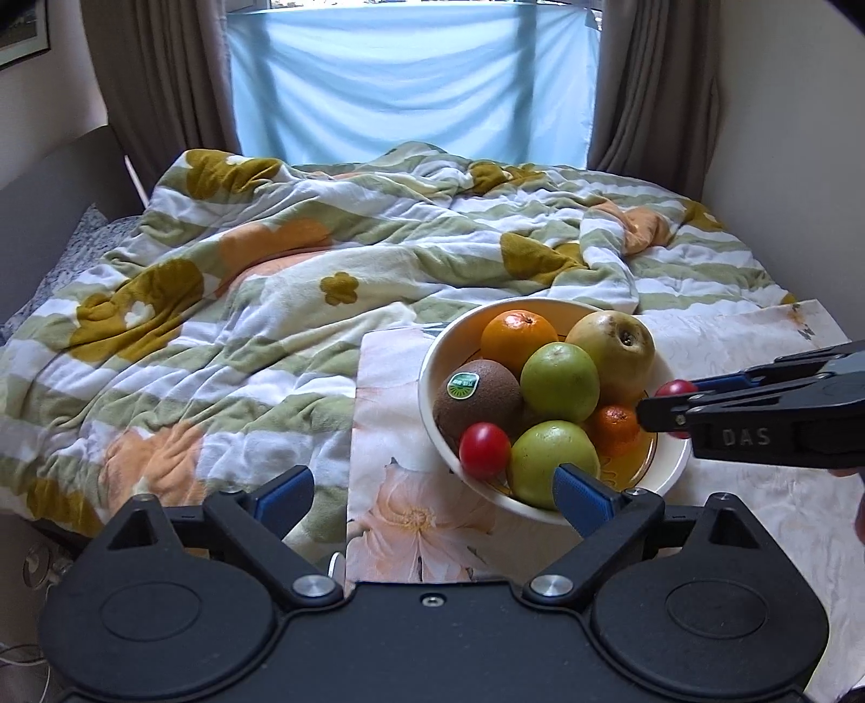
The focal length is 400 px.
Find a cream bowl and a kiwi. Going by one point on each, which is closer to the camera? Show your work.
Cream bowl: pixel (458, 343), depth ~ 30.1 cm
Kiwi: pixel (466, 399), depth ~ 23.8 cm
Comparison: 23.8 < 30.1
Closer to the camera: kiwi
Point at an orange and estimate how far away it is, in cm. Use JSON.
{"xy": [611, 428], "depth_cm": 23.9}
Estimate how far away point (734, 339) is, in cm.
34.1
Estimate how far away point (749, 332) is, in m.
0.353
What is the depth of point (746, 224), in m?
0.930
